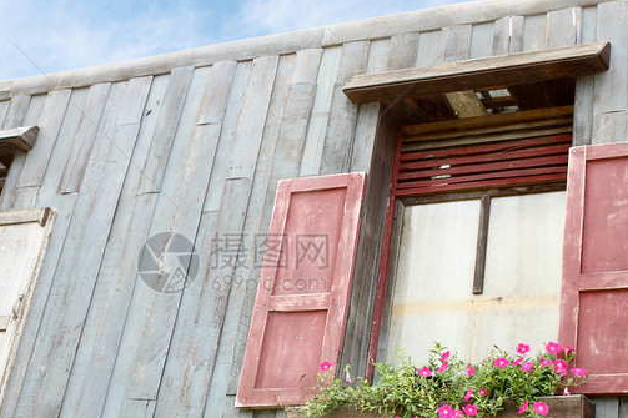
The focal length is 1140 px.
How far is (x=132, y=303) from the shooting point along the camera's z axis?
5.06 meters

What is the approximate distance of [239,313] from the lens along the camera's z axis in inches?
190

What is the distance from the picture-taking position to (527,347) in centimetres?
412

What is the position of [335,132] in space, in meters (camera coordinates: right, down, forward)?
(0.09, -0.34, 5.20)

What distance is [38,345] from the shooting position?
16.8 ft

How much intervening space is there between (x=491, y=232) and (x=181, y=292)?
1.36m

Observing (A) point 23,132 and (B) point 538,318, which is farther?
(A) point 23,132

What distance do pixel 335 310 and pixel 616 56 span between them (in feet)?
5.16

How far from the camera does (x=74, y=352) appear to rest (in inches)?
197

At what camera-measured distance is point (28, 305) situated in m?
5.26

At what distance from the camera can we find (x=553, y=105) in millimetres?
5078

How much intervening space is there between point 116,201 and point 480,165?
1.73 metres

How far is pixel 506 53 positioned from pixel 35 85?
8.56 ft

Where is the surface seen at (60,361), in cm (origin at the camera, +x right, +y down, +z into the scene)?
(-113, 68, 501)

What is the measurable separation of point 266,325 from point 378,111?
117 cm

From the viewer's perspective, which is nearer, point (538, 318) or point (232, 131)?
point (538, 318)

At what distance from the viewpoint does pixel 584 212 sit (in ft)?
14.5

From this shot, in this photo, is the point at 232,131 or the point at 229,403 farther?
the point at 232,131

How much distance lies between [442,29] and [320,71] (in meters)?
0.60

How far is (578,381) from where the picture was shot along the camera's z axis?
3.95m

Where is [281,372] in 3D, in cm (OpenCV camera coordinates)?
(-13, 65, 451)
